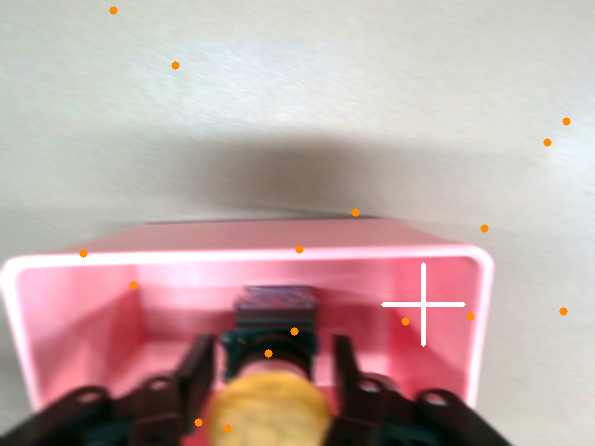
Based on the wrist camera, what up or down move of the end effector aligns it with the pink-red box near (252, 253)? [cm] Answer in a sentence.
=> The up/down move of the end effector in its own frame that lines it up with the pink-red box near (252, 253) is 5.6cm up.
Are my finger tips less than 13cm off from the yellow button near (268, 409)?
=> yes
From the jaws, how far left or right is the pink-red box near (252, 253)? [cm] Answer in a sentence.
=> The side-to-side move that centers the gripper on the pink-red box near (252, 253) is 0.4cm to the left.
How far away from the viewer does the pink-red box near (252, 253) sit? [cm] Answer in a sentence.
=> The range from the camera to the pink-red box near (252, 253) is 11.1cm.
